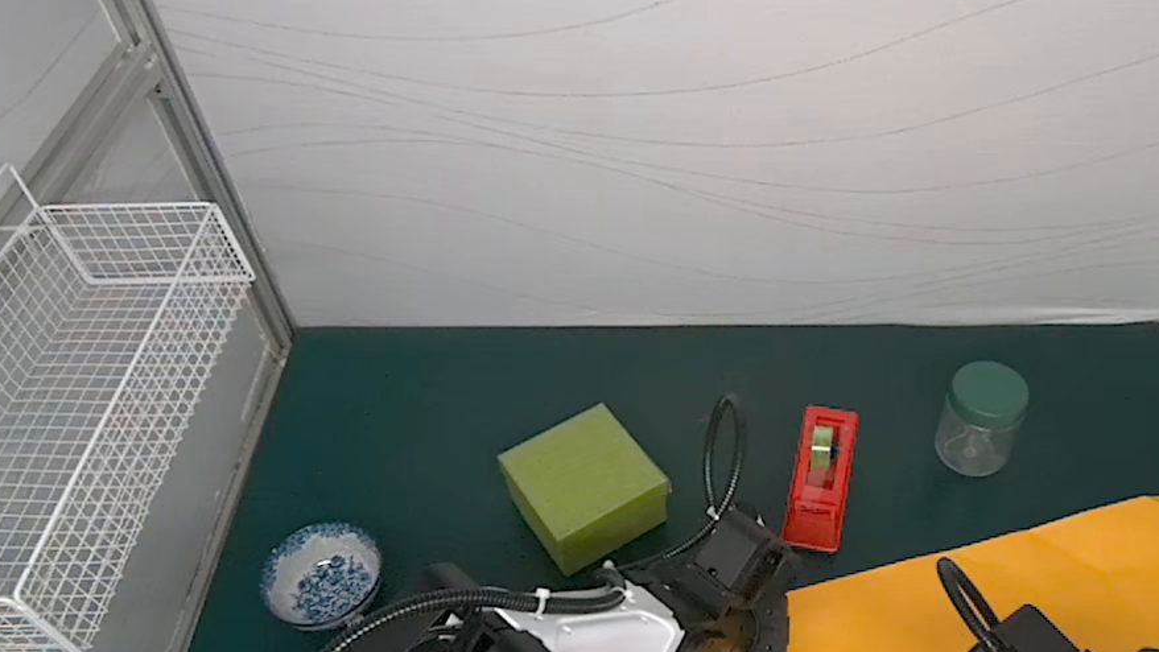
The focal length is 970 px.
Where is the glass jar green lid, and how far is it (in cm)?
(981, 408), 103.5 cm
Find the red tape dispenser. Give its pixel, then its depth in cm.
(817, 515), 99.3 cm
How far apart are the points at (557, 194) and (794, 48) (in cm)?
31.2
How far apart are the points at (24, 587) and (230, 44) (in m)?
0.652
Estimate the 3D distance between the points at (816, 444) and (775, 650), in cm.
25.8
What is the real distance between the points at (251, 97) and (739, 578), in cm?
73.2
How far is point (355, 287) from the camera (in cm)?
123.7
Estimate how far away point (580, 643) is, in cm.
57.1
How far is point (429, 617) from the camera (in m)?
0.523
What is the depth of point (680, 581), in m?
0.763
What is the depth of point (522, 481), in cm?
100.2
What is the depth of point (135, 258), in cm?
80.9
